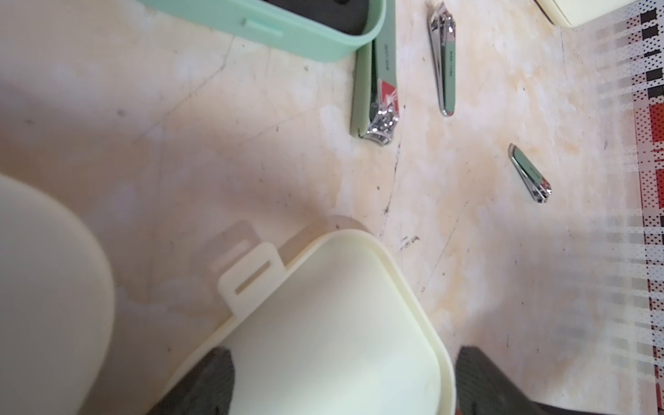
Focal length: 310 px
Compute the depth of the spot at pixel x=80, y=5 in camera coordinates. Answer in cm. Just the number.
8.1
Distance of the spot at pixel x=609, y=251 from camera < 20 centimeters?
No.
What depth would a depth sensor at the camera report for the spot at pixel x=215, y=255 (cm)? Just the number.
10.1
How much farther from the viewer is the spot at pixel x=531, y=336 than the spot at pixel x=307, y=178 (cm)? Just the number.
11.3
